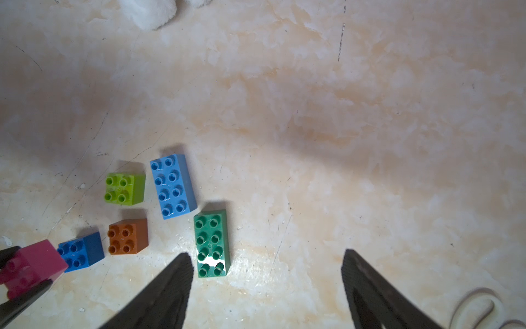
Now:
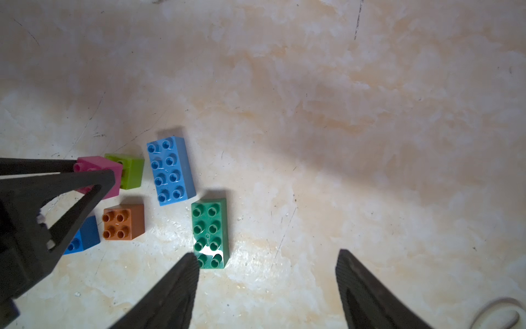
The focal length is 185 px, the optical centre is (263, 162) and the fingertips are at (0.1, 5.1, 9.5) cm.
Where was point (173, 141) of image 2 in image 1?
[174, 158]
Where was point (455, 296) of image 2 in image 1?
[437, 289]
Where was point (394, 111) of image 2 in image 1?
[376, 124]
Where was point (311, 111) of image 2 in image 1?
[301, 126]
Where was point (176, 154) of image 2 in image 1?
[178, 170]
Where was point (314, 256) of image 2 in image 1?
[310, 260]
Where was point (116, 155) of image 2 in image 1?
[119, 173]
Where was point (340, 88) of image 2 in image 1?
[327, 104]
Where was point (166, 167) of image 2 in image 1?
[169, 183]
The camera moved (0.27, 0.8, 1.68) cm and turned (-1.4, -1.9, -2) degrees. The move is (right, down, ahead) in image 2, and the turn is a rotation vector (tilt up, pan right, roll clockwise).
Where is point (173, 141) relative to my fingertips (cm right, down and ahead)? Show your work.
In image 1: (174, 158)
Lens distortion: small, but non-square pixels can throw off triangulation
Depth ≈ 19.4 cm
Right of the camera ≈ -9.6 cm
Down from the camera ≈ -2.1 cm
From the fingertips = (right, down, depth) - fingertips = (-9.6, -2.1, 19.4) - (0.1, 5.1, 9.5) = (-9.7, -7.2, 9.9) cm
Between the fingers? no
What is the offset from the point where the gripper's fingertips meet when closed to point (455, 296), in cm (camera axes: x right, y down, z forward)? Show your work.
In image 1: (437, 289)
Lens distortion: small, but non-square pixels can throw off triangulation
Depth ≈ 19.4 cm
Right of the camera ≈ 20.1 cm
Down from the camera ≈ 13.2 cm
From the fingertips = (right, down, depth) - fingertips = (20.1, 13.2, 19.4) - (0.1, 5.1, 9.5) = (20.0, 8.1, 9.9) cm
Between the fingers? no
